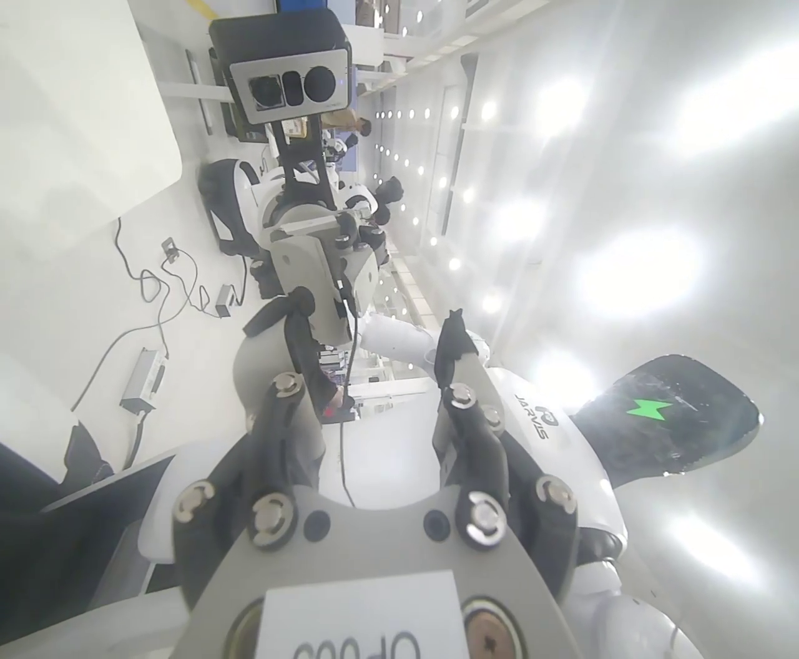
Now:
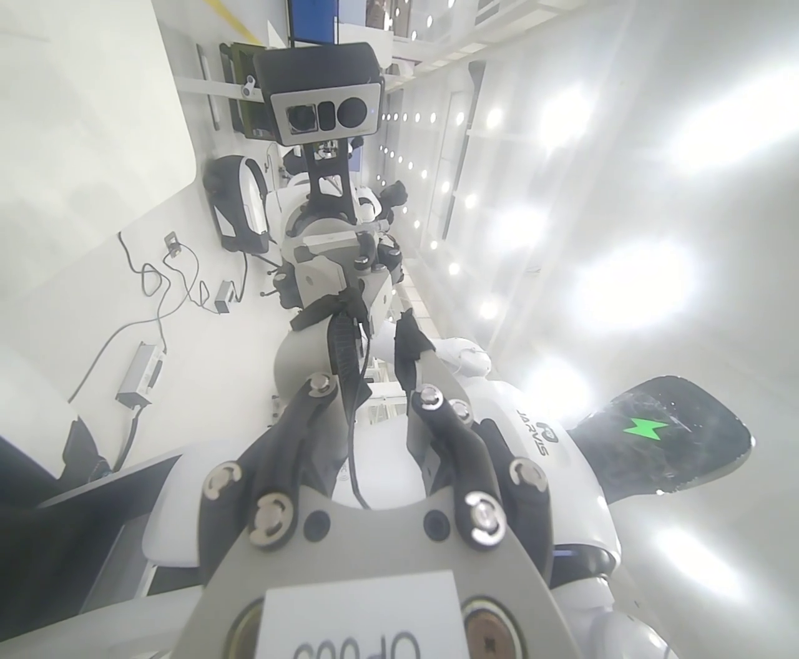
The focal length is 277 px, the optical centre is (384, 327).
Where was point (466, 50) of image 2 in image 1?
[458, 43]
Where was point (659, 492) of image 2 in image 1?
[666, 473]
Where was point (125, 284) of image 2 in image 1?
[124, 291]
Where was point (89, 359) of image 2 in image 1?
[91, 365]
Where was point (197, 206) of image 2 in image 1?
[193, 211]
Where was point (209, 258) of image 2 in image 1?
[208, 263]
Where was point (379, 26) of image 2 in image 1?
[370, 24]
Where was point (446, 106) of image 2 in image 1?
[440, 101]
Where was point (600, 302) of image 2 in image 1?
[603, 291]
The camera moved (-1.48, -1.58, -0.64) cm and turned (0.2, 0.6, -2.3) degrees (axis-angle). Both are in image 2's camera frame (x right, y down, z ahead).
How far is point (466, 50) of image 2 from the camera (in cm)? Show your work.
Match in image 1: (458, 43)
Lens distortion: small
Without the rotation = (458, 43) rotated by (-0.2, -0.6, 2.3) degrees = (466, 49)
Parallax in y = 49 − 50 = -1 px, too small to triangulate
Depth by eye ≈ 502.9 cm
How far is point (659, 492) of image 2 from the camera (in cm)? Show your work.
Match in image 1: (666, 473)
Lens distortion: small
Without the rotation = (666, 473) rotated by (-0.2, -0.6, 2.3) degrees = (655, 484)
Parallax in y = 484 − 492 = -8 px, too small to triangulate
Depth by eye ≈ 45.3 cm
